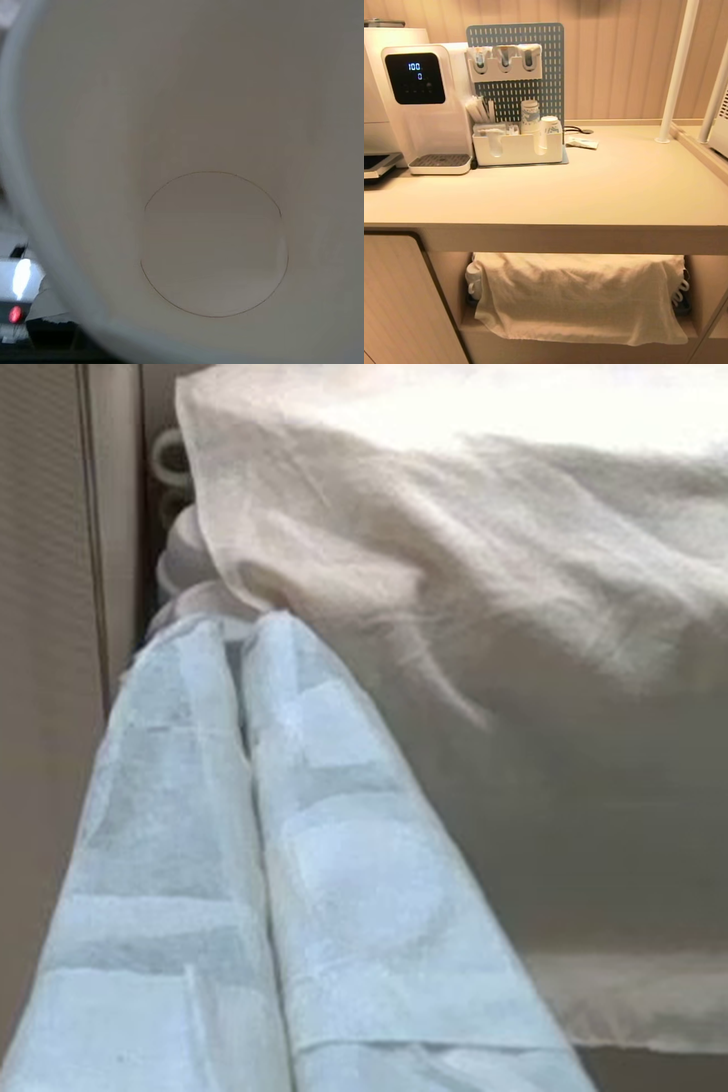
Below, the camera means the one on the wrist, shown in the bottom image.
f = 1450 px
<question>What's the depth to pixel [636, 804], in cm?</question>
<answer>about 80.9 cm</answer>
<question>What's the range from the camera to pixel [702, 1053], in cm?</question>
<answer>about 80.4 cm</answer>
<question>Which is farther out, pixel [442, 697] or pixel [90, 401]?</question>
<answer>pixel [442, 697]</answer>
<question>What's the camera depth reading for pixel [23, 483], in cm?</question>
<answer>about 52.3 cm</answer>
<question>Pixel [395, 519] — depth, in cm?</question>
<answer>about 78.3 cm</answer>
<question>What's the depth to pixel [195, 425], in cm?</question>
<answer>about 82.2 cm</answer>
